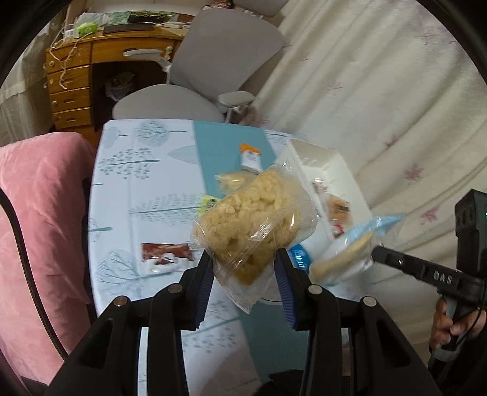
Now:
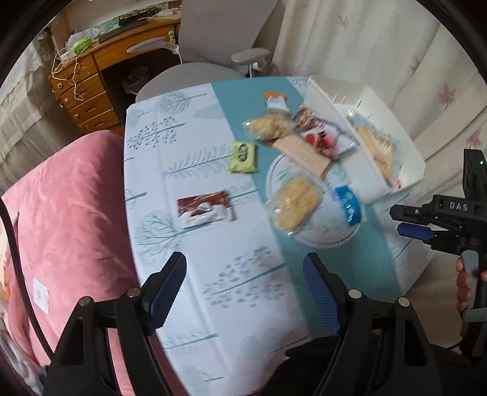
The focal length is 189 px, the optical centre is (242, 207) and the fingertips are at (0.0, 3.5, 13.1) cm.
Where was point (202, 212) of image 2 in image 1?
[166, 262]
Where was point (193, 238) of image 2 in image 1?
[154, 285]
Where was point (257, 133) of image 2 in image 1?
[227, 190]
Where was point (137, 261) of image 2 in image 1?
[97, 296]
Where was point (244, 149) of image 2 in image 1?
[213, 204]
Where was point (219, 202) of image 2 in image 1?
[183, 254]
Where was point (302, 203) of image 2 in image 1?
[260, 265]
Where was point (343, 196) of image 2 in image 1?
[296, 253]
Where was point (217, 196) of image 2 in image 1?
[181, 248]
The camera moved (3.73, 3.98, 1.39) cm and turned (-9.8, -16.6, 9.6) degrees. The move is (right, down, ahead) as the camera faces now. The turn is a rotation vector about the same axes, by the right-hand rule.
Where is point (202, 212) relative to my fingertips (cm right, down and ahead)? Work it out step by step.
Same point in image 1: (166, 262)
Lens distortion: too large to triangulate
Depth ≈ 27.8 cm
Right of the camera = (x - centre x) * depth / focal length = (202 - 242) * 27.8 / 189 = -5.9 cm
Down from the camera = (y - centre y) * depth / focal length = (212 - 207) * 27.8 / 189 = 0.7 cm
Offset = (right, down, depth) - fingertips = (-5.9, 0.7, 27.8) - (0.0, 3.5, 13.1) = (-5.9, -2.8, 14.7) cm
Between the fingers? no
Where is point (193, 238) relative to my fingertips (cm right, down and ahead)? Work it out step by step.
Same point in image 1: (154, 285)
Lens distortion: too large to triangulate
Depth ≈ 27.5 cm
Right of the camera ≈ -7.5 cm
Down from the camera ≈ 4.8 cm
Offset = (right, down, depth) - fingertips = (-7.5, 4.8, 27.5) - (0.0, 3.5, 13.1) = (-7.5, 1.3, 14.4) cm
Between the fingers? no
